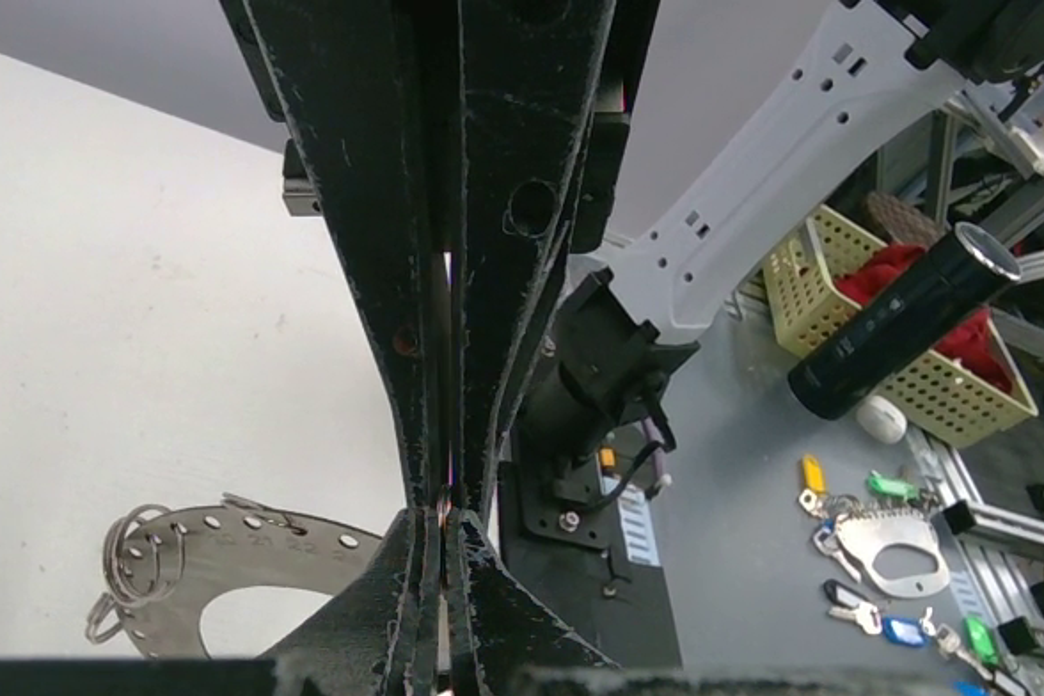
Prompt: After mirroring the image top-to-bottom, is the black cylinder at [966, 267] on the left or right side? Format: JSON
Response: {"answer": "right"}

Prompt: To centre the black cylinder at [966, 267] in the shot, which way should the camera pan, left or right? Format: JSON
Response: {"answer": "right"}

